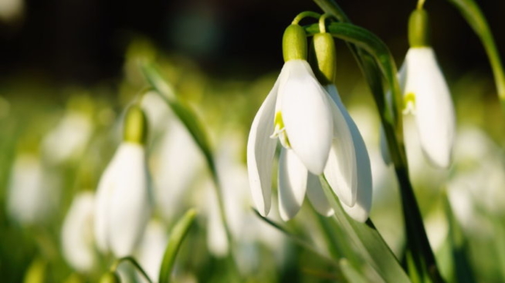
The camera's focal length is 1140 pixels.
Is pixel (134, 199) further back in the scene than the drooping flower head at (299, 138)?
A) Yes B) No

A)

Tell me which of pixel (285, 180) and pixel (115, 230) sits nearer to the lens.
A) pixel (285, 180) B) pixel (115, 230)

A)

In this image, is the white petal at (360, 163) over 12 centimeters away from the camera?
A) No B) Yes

B)

